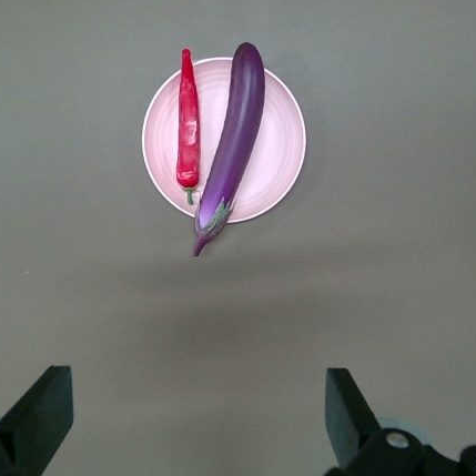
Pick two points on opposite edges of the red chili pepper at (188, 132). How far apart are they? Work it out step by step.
Real size ≈ 15.2 cm
Edge pixels: (187, 191), (191, 60)
Size in the image = √((191 − 187)² + (191 − 60)²) = 131 px
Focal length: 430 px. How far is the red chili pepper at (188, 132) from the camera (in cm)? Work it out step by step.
Distance from the camera = focal length × real size ÷ size in the image = 430 × 15.2 ÷ 131 = 49.9 cm
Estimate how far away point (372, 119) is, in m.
0.533
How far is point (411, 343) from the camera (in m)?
0.565
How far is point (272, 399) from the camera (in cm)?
57.9
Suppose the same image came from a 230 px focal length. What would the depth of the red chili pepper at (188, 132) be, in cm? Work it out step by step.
Distance from the camera = focal length × real size ÷ size in the image = 230 × 15.2 ÷ 131 = 26.7 cm
